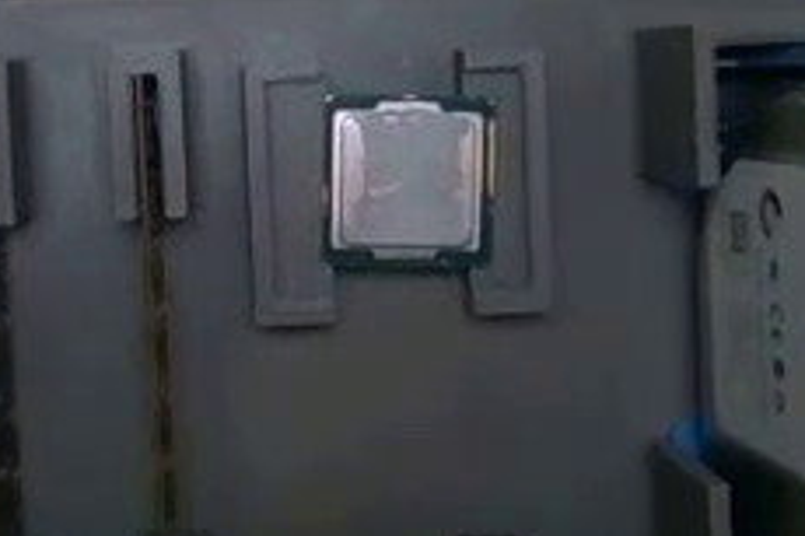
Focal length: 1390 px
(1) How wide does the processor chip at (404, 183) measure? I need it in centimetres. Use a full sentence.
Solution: The true width of the processor chip at (404, 183) is 3.3 centimetres.
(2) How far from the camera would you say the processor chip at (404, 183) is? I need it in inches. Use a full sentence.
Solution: The estimated depth of the processor chip at (404, 183) from the camera is 11.6 inches.
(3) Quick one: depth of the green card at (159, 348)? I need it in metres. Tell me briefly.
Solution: The green card at (159, 348) sits 0.305 metres from the camera.
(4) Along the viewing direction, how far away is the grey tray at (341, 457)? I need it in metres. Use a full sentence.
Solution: The grey tray at (341, 457) lies at roughly 0.308 metres from the camera.
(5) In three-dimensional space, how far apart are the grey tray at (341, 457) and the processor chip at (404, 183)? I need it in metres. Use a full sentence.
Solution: A string stretched from the grey tray at (341, 457) to the processor chip at (404, 183) would measure 0.064 metres.
